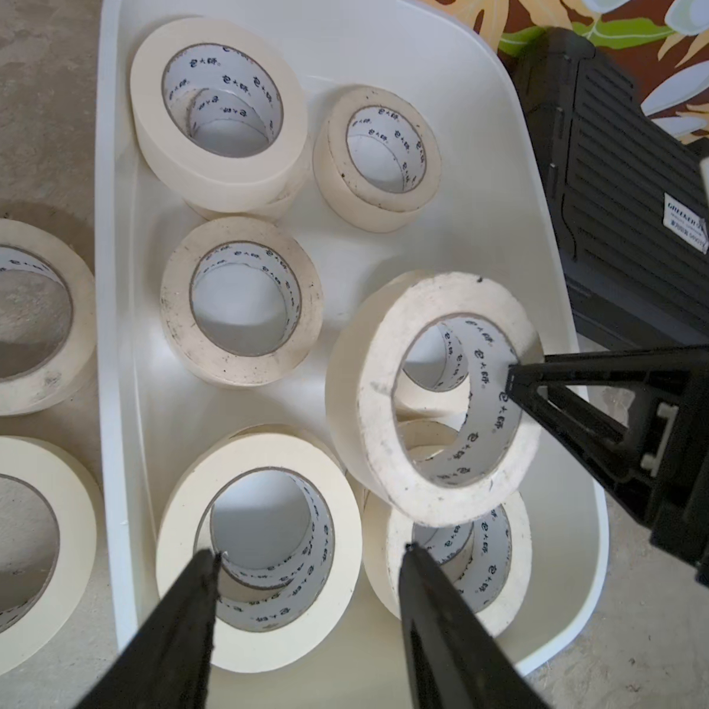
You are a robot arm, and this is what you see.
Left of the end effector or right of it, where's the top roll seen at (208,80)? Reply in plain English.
The lateral correction needed for the top roll seen at (208,80) is to the left.

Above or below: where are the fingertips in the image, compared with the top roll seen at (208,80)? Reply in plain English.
The fingertips appear below the top roll seen at (208,80) in the image.

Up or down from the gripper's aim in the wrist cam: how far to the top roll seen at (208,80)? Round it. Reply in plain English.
In the end effector frame, the vertical misalignment between the approach axis and the top roll seen at (208,80) is 5 inches up.

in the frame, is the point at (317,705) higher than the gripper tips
No.

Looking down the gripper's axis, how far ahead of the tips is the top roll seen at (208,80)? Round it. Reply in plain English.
Along where the gripper points, the separation between its tips and the top roll seen at (208,80) is 11 inches.

